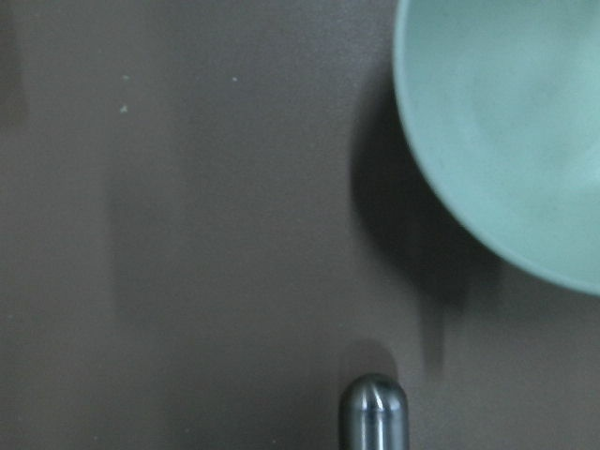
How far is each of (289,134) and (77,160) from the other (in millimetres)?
89

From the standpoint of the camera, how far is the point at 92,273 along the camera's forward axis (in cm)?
18.3

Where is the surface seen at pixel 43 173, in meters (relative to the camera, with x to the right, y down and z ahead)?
(-0.108, -0.021, 0.181)

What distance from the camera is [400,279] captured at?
0.180m

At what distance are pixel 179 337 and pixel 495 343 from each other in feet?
0.435

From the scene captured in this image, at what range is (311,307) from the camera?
0.181 metres

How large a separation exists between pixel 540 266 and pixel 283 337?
103 millimetres

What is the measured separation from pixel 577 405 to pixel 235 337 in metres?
0.146

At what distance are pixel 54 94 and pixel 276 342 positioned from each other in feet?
0.453

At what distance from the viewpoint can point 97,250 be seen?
0.183 m

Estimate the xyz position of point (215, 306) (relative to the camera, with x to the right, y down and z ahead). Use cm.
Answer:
(-3.6, 3.5, 18.3)

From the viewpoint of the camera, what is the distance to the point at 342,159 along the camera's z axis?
0.580 feet

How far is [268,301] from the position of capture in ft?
0.596

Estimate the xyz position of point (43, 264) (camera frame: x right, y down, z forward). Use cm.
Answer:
(-10.9, 1.8, 18.4)

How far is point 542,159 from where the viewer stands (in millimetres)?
169

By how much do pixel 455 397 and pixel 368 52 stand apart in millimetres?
146

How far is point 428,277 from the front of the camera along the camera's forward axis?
179mm

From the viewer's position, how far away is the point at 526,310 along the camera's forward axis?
17.9 cm
